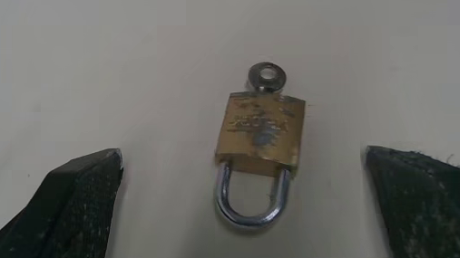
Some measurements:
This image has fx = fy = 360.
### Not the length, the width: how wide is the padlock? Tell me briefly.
Just about 0.023 m.

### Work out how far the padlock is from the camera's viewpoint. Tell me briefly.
Maybe 0.100 m.

